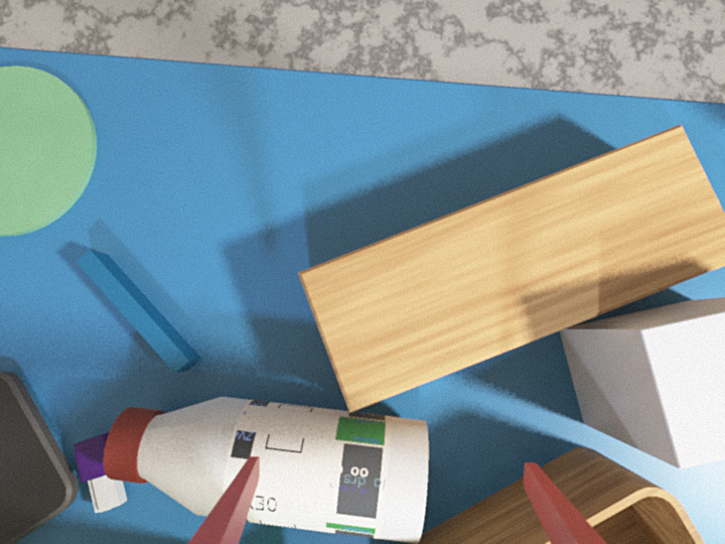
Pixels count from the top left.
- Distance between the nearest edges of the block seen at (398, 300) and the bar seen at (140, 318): 2.5 inches
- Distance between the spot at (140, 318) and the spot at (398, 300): 4.8 inches
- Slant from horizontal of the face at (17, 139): 0°
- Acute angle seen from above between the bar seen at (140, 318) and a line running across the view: 46°
